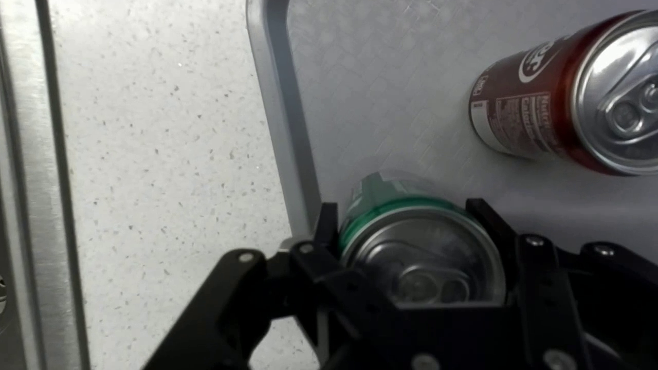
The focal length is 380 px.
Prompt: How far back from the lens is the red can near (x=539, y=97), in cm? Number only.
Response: 14.1

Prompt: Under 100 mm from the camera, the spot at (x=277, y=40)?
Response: no

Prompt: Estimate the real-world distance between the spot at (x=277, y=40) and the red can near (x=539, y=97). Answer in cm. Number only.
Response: 14.1

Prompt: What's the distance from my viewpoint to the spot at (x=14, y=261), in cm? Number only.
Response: 25.0

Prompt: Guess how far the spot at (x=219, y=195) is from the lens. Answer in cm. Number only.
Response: 24.1

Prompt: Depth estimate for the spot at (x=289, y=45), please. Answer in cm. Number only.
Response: 22.2

